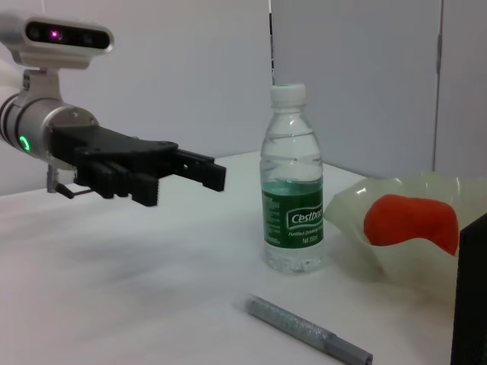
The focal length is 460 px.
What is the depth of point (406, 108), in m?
0.64
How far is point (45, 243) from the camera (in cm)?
56.0
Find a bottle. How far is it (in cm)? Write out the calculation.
Location: (291, 163)
Endpoints: (287, 85), (296, 273)
Size in pixels = sqrt((296 - 287)^2 + (273 - 85)^2) = 188 px
Real size ≈ 17.6 cm
Distance from the camera = focal length * real size / size in pixels = 460 * 17.6 / 188 = 43.1 cm
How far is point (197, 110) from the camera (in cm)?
89.4
